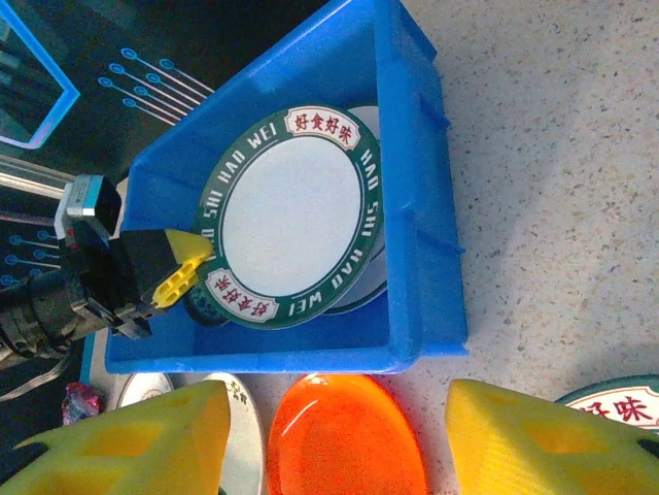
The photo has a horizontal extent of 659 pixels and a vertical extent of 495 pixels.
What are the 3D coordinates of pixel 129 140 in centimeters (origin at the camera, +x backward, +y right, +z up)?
(-66.0, -33.3, 18.3)

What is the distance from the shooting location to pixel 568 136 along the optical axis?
0.24 metres

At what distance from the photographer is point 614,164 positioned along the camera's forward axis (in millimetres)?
226

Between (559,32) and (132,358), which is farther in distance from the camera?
(132,358)

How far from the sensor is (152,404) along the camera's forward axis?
7.7 cm

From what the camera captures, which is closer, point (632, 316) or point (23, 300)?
point (632, 316)

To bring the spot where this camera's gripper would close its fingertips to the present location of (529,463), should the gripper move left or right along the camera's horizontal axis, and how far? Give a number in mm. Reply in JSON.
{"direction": "right", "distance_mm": 27}

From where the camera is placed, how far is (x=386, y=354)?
0.612 ft

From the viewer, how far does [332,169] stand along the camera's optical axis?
0.991 feet

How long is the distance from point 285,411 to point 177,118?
46.8 cm

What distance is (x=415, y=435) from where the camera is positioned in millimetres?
272

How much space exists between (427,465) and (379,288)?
120mm

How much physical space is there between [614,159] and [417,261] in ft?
0.43

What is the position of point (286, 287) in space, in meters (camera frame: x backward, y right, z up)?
(-0.300, -0.033, -0.026)

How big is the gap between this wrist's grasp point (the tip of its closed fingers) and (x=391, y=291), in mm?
105

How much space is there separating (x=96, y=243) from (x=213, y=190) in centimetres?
10.7

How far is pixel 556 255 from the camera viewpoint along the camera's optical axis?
0.777 feet

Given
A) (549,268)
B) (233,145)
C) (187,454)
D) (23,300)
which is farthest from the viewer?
(233,145)

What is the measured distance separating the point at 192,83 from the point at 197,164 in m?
0.15

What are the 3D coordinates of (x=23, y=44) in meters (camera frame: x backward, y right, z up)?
(-0.472, -0.364, 0.244)

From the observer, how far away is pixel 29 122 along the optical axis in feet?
2.01

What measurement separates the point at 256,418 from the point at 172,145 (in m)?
0.29

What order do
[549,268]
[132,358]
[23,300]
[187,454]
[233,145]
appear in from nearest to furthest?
[187,454]
[549,268]
[23,300]
[233,145]
[132,358]

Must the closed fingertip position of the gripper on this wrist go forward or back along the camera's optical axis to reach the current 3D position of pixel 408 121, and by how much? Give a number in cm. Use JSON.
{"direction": "forward", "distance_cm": 11.4}

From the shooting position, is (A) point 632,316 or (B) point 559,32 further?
(B) point 559,32

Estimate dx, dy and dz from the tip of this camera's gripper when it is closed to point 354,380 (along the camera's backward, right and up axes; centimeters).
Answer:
(-20.3, 1.6, -6.0)

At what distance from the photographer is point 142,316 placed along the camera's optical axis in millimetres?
320
